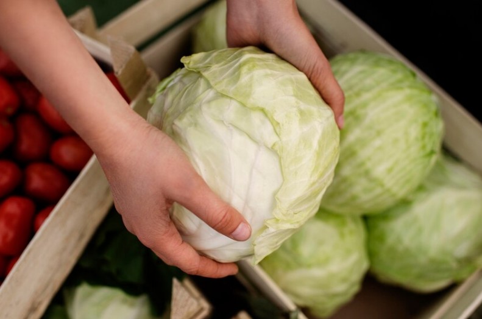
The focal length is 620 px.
Estimate depth: the stacked cabbage located at (248,143).
From the lens, the stacked cabbage located at (248,143) is about 526 mm away.

The red tomato located at (31,138) — depth?
From the look of it, the red tomato located at (31,138) is 744 mm from the camera.

Work out which of the spot at (384,217) and the spot at (117,151) is closer to the camera.
In the comparison between the spot at (384,217) and the spot at (117,151), the closer to the camera is the spot at (117,151).

What's the depth of the spot at (58,19) in this frame?
Looking through the camera, the spot at (58,19) is about 464 mm away.

how far is the spot at (117,151) from the red tomato located at (31,138) in real life
In the real scene, the red tomato located at (31,138) and the spot at (117,151) are separated by 303 mm, point to point.

What distance is the spot at (143,85) from the camera at?
From where the picture was taken, the spot at (143,85) is about 693 mm away.

